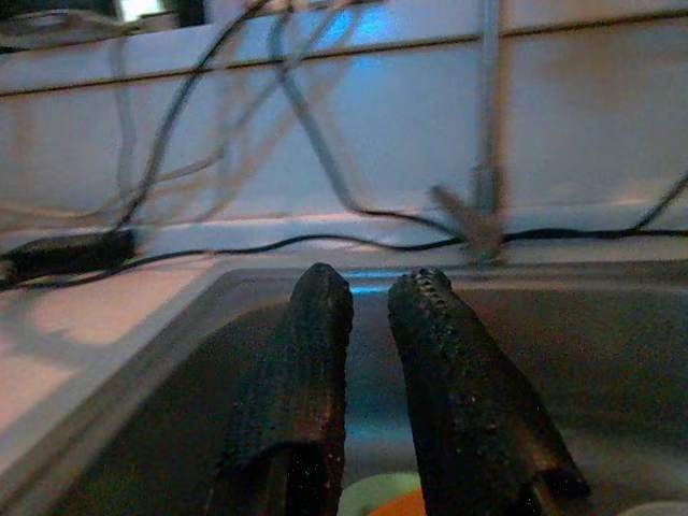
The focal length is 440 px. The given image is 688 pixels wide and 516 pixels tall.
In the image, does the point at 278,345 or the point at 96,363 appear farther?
the point at 96,363

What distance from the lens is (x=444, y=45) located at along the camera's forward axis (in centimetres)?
38.7

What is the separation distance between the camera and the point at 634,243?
40.4 centimetres

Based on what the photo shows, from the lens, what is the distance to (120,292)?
1.397 ft

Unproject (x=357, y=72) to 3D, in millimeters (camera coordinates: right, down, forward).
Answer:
(12, -173, 410)

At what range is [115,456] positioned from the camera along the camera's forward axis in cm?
24.2

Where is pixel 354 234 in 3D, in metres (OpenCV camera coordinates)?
(0.011, -0.019, 0.465)

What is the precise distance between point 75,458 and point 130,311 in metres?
0.179

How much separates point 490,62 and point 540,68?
0.067m

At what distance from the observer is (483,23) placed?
1.167 ft

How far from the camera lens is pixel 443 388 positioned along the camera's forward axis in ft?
0.214

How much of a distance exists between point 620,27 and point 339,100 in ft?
0.823

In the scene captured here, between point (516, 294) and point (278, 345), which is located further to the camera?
point (516, 294)

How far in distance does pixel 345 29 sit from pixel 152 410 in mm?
348

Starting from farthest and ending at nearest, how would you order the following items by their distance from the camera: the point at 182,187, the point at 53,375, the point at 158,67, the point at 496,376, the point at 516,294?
1. the point at 182,187
2. the point at 158,67
3. the point at 516,294
4. the point at 53,375
5. the point at 496,376

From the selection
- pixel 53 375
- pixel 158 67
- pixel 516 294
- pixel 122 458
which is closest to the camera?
pixel 122 458

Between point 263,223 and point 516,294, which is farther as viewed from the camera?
point 263,223

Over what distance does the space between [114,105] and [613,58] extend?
491 mm

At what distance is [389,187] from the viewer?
44.7 cm

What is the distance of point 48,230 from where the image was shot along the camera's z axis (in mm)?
530

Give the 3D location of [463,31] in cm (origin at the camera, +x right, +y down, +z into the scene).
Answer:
(10.3, -19.1, 36.7)

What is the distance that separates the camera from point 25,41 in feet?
1.340

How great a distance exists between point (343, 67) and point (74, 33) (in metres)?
0.260
